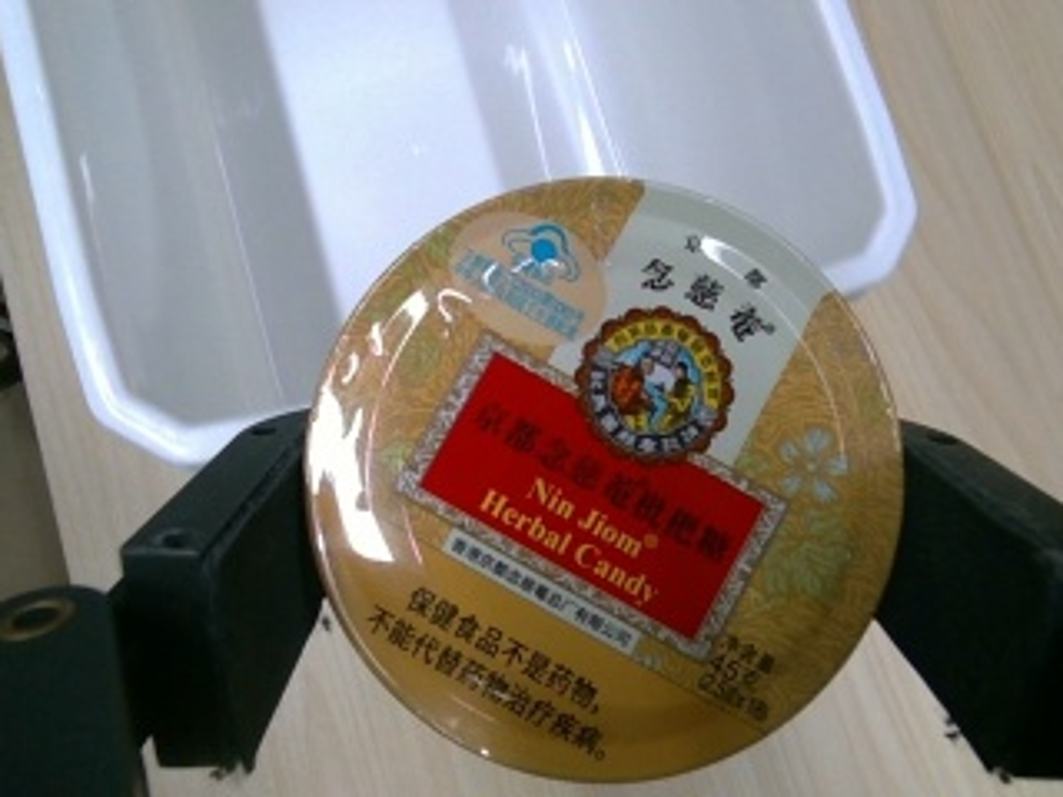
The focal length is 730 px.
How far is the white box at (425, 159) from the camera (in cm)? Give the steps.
Actual span ≈ 34.8 cm
Edges: (47, 243), (868, 63)
Span in the image = √((868 − 47)² + (243 − 63)²) = 841 px
Depth = focal length × actual span / span in the image = 730 × 34.8 / 841 = 30.2 cm
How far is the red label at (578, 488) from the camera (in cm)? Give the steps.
Actual span ≈ 3.5 cm
Edges: (455, 418), (729, 574)
Span in the image = √((729 − 455)² + (574 − 418)²) = 315 px
Depth = focal length × actual span / span in the image = 730 × 3.5 / 315 = 8.1 cm
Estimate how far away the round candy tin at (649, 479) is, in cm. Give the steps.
Actual span ≈ 6.7 cm
Edges: (310, 479), (901, 479)
Span in the image = 901 − 310 = 591 px
Depth = focal length × actual span / span in the image = 730 × 6.7 / 591 = 8.3 cm
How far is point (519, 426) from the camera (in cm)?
8.0
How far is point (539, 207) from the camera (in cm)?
8.1
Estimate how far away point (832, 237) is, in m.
0.306
